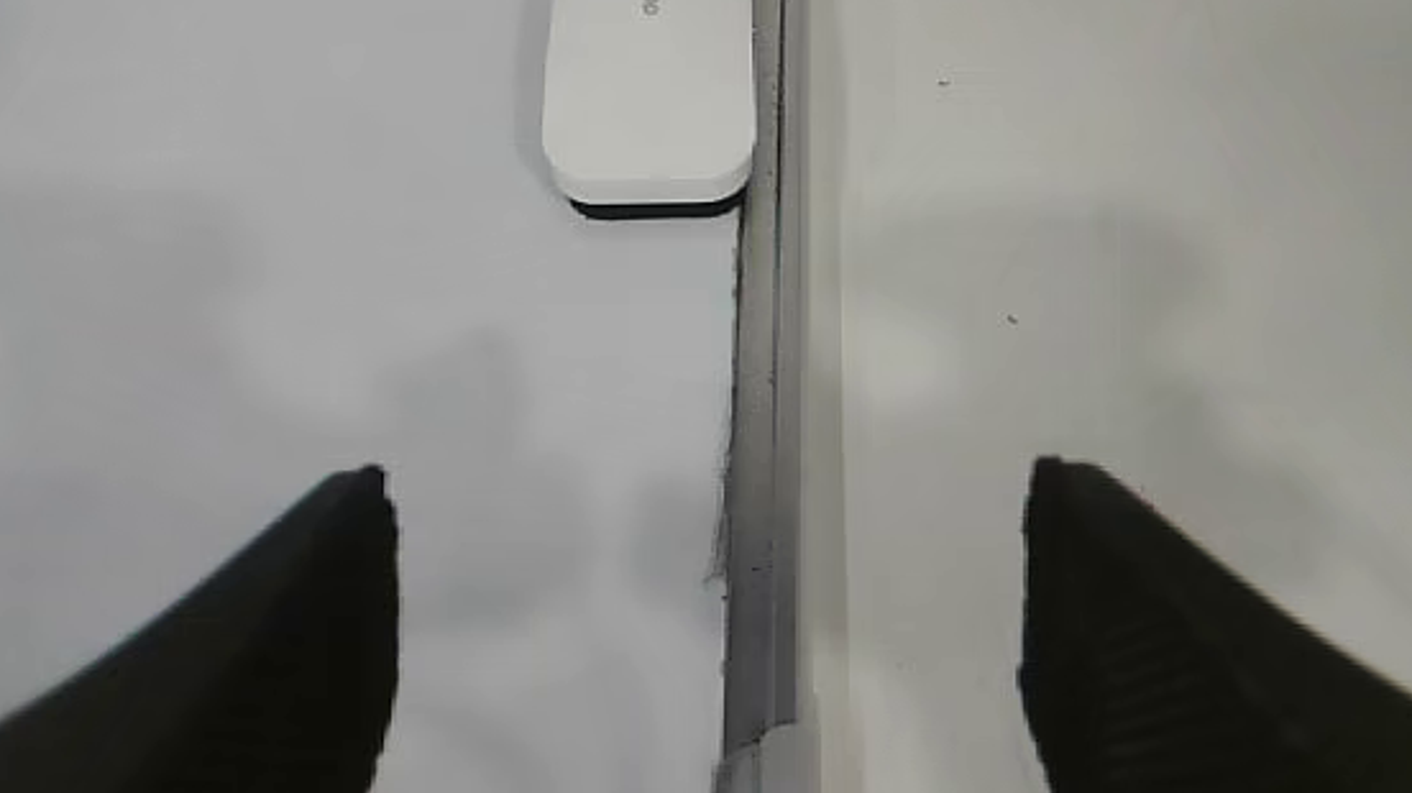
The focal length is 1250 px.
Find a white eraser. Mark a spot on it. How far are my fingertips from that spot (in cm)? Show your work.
Where the fingertips would meet: at (705, 546), depth ≈ 12.1 cm
White eraser: at (651, 85), depth ≈ 38.7 cm
Forward = object depth - fingertip depth = 38.7 - 12.1 = 26.6 cm
Right of the fingertips ≈ -1.9 cm
Down from the fingertips ≈ -8.6 cm
Straight-line distance = sqrt(forward^2 + right^2 + down^2) = sqrt(26.6^2 + (-1.9)^2 + (-8.6)^2) = 28.0 cm
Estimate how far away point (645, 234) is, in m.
0.38
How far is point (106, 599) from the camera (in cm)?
31.5
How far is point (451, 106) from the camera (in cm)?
40.7
